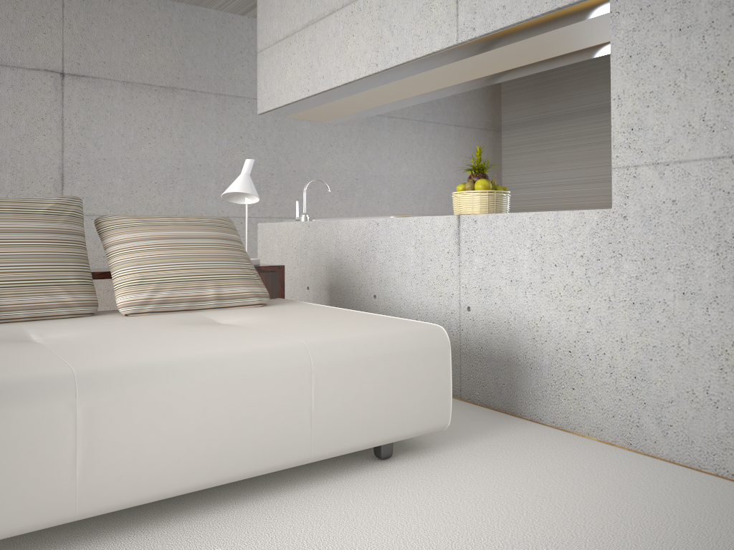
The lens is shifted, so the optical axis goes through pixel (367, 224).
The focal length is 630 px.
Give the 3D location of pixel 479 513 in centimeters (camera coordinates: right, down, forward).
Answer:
(37, 94, 205)

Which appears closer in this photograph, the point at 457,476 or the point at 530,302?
the point at 457,476

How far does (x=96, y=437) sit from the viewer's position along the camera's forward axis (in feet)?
5.98

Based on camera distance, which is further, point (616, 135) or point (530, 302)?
point (530, 302)

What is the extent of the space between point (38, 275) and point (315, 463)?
5.05ft

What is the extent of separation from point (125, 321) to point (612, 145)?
2278mm

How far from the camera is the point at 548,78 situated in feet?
26.3

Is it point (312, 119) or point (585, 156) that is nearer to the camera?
point (312, 119)

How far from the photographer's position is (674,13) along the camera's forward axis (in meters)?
2.51

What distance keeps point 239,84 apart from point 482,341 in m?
4.14

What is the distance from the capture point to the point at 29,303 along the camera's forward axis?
285cm

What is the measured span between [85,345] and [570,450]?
1.95 meters

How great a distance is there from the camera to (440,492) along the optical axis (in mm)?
2220

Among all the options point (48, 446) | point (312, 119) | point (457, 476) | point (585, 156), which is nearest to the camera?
point (48, 446)

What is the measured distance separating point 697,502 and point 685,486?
0.44ft

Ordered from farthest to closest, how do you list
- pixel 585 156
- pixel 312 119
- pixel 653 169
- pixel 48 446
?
1. pixel 585 156
2. pixel 312 119
3. pixel 653 169
4. pixel 48 446

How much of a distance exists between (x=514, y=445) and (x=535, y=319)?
634 millimetres

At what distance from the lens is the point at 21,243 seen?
2.94m

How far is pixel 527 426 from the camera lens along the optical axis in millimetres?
2975

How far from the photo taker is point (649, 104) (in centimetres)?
260

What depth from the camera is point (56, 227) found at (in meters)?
3.11

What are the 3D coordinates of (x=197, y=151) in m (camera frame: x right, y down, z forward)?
(-1.64, -0.71, 6.15)

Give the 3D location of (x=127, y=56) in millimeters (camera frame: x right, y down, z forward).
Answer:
(-2180, -1535, 5778)
